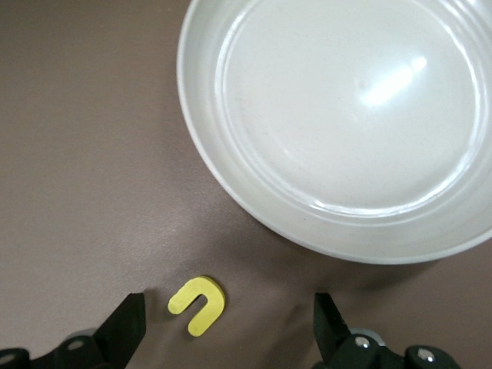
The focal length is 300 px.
[request] wrist camera: gripper needs up or down to point at the off-white beige plate @ (339,131)? Tell me briefly.
[reply] Looks like up.
[request] the depth at the off-white beige plate @ (339,131)? Tell me briefly.
[reply] 16.9 cm, roughly.
[request] How far across, left or right, is the off-white beige plate @ (339,131) from the jaws? Tell me briefly.
[reply] Roughly 6.2 cm right.
